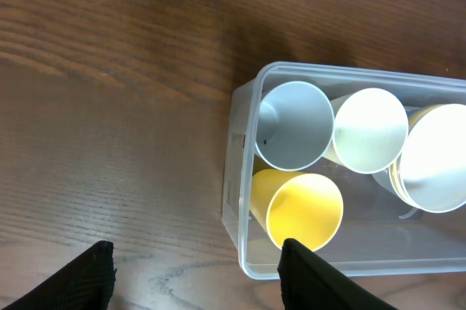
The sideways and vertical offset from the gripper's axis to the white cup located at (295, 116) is 11 cm right and 2 cm down.
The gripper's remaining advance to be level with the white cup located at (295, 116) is 21 cm.
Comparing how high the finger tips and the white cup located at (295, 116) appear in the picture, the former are lower.
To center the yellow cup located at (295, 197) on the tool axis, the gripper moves 11 cm right and 11 cm down.
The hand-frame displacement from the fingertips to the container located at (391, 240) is 26 cm right, 19 cm down and 21 cm forward.
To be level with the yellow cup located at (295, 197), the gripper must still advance 18 cm.
